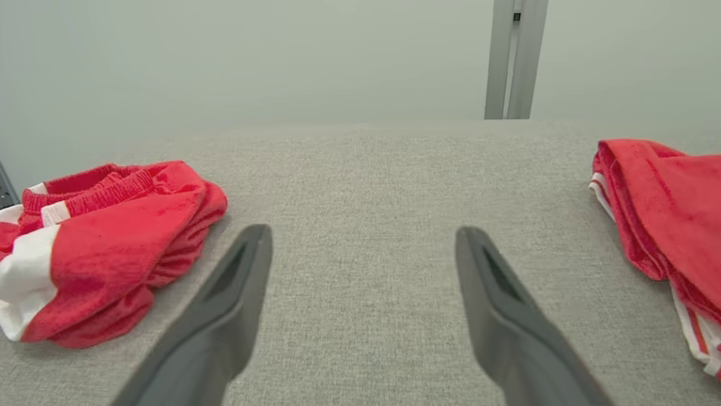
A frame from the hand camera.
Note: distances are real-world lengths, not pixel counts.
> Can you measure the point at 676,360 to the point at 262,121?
Approx. 74.7 centimeters.
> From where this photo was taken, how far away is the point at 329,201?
Approx. 35.6 centimeters.
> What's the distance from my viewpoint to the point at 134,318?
Approx. 25.8 centimeters.
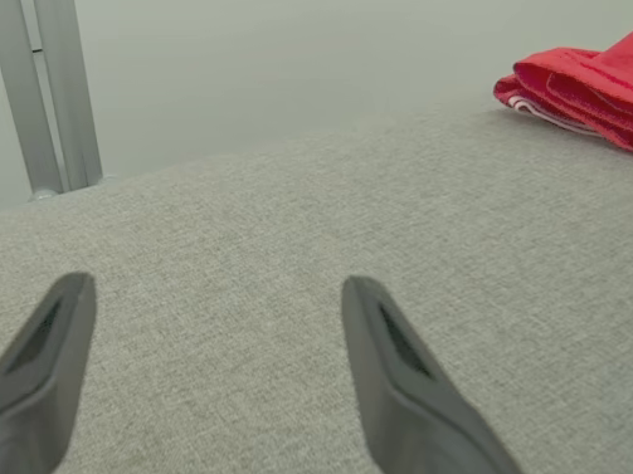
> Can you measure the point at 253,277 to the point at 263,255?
Approx. 1.7 centimeters.
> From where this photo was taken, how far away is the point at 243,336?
Approx. 21.2 centimeters.
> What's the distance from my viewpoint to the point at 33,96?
Approx. 57.9 centimeters.
